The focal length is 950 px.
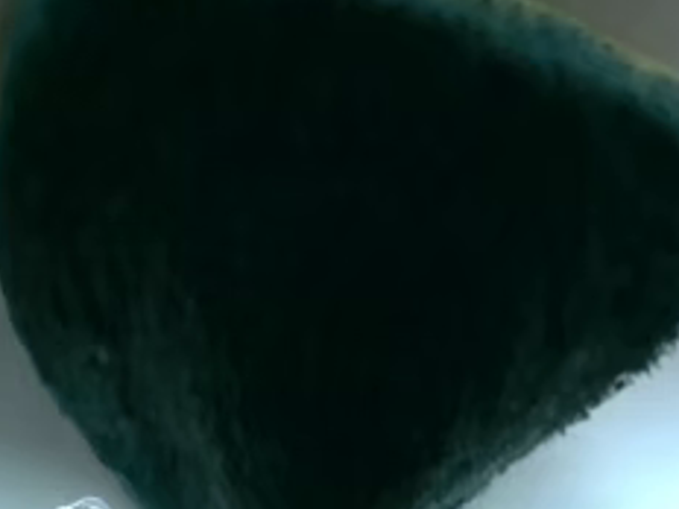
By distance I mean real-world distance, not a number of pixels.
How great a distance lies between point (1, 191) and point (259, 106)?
30mm

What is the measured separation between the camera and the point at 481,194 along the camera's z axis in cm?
8.3

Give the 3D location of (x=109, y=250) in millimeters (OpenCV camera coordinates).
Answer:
(-23, 0, 92)

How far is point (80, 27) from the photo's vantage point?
3.48 inches

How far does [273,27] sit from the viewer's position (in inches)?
3.30

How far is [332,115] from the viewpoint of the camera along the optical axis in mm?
81

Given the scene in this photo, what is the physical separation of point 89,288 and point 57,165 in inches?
0.50

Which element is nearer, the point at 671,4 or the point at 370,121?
the point at 370,121

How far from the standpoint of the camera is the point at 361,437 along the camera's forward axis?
0.084 meters

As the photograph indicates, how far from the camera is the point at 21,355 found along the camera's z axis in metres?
0.102

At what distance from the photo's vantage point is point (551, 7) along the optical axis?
0.326 ft

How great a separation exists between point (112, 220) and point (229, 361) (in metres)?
0.019

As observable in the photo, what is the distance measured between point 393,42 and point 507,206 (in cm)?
1.7

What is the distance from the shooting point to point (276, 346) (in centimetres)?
8.3

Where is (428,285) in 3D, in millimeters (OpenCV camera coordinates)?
(8, 3, 83)

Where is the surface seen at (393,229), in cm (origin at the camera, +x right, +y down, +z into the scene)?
(0.5, -0.2, 8.3)

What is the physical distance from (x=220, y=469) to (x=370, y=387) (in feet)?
0.051

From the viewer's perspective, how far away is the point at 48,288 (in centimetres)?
9.6

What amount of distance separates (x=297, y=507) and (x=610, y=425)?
0.156 feet
